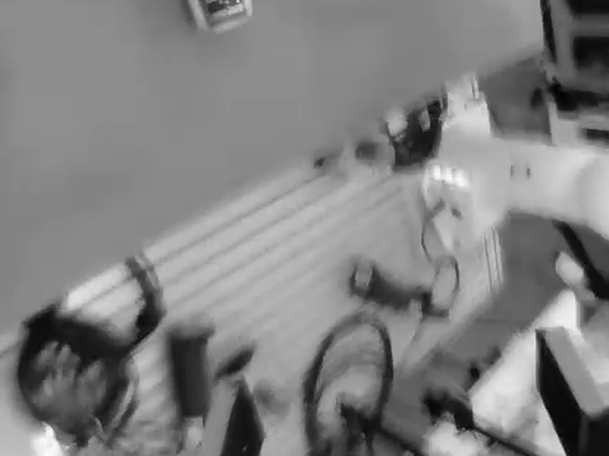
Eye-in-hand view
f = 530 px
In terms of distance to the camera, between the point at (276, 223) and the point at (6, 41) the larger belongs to the point at (276, 223).
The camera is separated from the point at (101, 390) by 59.1 cm.
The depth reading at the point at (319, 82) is 56.6 cm.
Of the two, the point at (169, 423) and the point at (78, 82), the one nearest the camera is the point at (78, 82).
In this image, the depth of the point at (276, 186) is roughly 71.6 cm.
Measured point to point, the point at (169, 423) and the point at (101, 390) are 11.9 cm apart.
